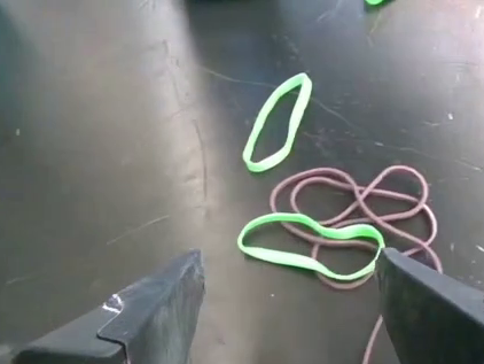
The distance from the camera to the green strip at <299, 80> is 258 mm.
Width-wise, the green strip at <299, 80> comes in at 28 mm.
